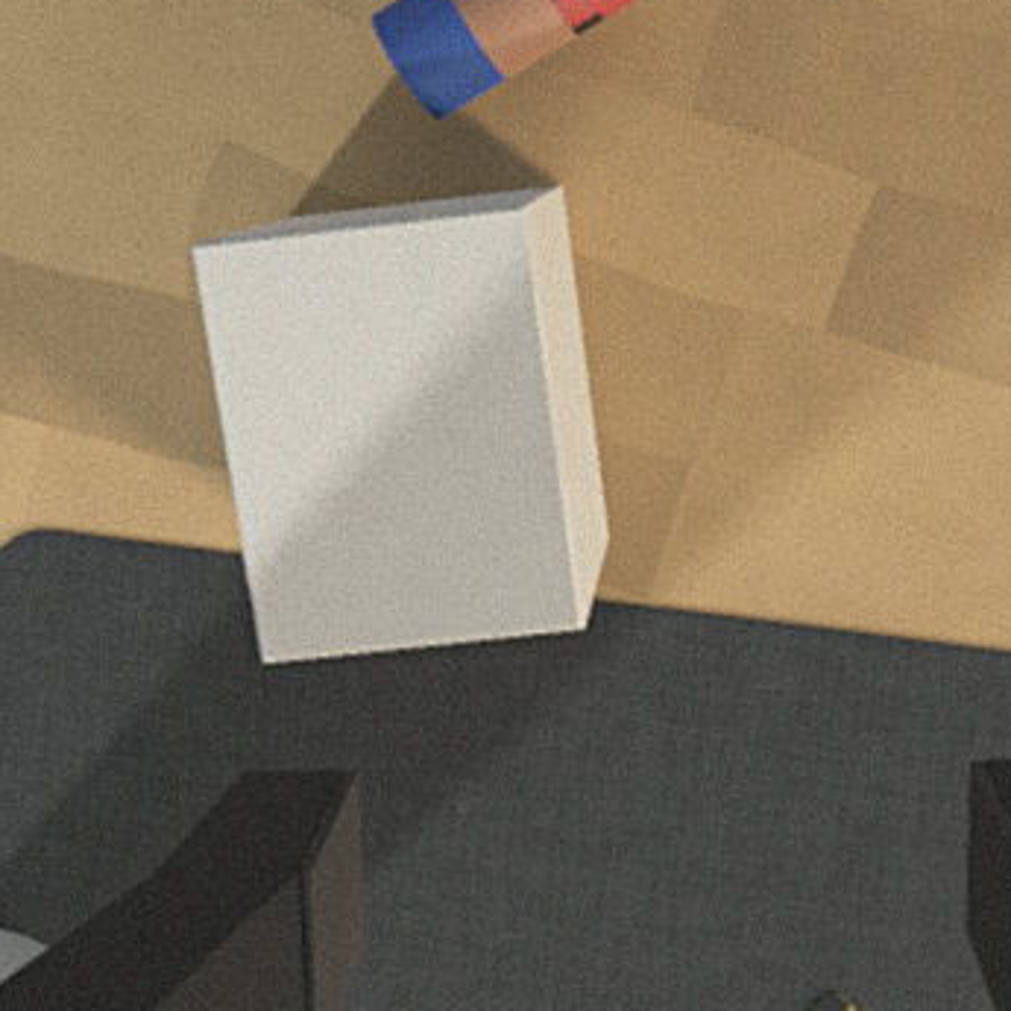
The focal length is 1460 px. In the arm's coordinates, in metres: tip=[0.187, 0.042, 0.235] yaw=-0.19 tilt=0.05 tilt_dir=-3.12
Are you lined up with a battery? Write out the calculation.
Battery: at (502, 7)
Spot straight below the gripper: (703, 382)
Offset right in the picture ≈ -0.040 m
Offset up in the picture ≈ 0.083 m
Picture right, in the arm's axes = (cos(yaw), sin(yaw)) = (cos(-0.19), sin(-0.19)) = (0.982, -0.189)
Picture up, in the arm's axes = (-sin(yaw), cos(yaw)) = (0.189, 0.982)
Move = offset right × picture right + offset up × picture up = -0.040 × (0.982, -0.189) + 0.083 × (0.189, 0.982) = (-0.024, 0.089) m
Goal = tip + move = (0.187, 0.042) + (-0.024, 0.089) = (0.163, 0.131) m
Length of the move = √((-0.024)² + 0.089²) = 0.092 m
Lined up (within 0.02 m)? 0.092 ≥ 0.02, so no
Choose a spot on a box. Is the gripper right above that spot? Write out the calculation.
Box: at (405, 423)
Spot straight below the gripper: (703, 382)
Offset right in the picture ≈ -0.055 m
Offset up in the picture ≈ 0.004 m
Picture right, in the arm's axes = (cos(yaw), sin(yaw)) = (cos(-0.19), sin(-0.19)) = (0.982, -0.189)
Picture up, in the arm's axes = (-sin(yaw), cos(yaw)) = (0.189, 0.982)
Move = offset right × picture right + offset up × picture up = -0.055 × (0.982, -0.189) + 0.004 × (0.189, 0.982) = (-0.053, 0.014) m
Goal = tip + move = (0.187, 0.042) + (-0.053, 0.014) = (0.134, 0.056) m
Length of the move = √((-0.053)² + 0.014²) = 0.055 m
Lined up (within 0.02 m)? 0.055 ≥ 0.02, so no
